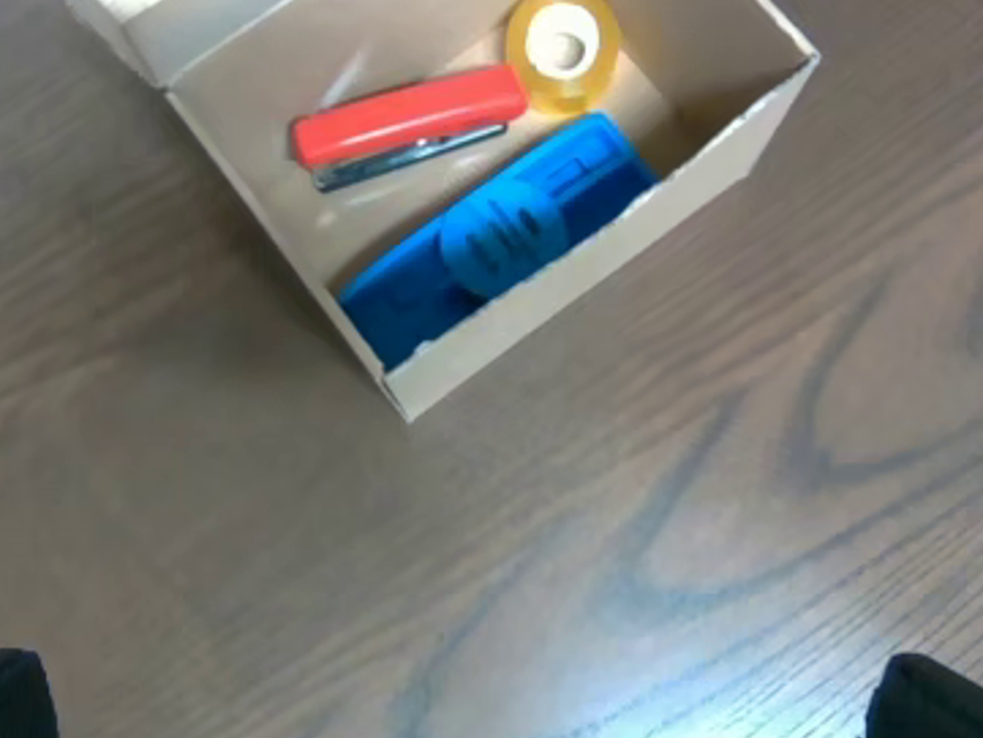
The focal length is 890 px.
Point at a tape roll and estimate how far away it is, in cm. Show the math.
Pixel: (562, 36)
Opposite edges: (507, 49), (619, 49)
Size in pixels = 619 - 507 = 112 px
Real size ≈ 5.0 cm
Depth = focal length * real size / size in pixels = 890 * 5.0 / 112 = 39.7 cm
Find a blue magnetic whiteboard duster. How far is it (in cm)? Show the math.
Pixel: (567, 186)
Opposite edges: (359, 331), (630, 144)
Size in pixels = sqrt((630 - 359)^2 + (331 - 144)^2) = 329 px
Real size ≈ 14.1 cm
Depth = focal length * real size / size in pixels = 890 * 14.1 / 329 = 38.1 cm
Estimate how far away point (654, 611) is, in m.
0.364
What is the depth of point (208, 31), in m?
0.313
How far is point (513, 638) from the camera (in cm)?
36.5
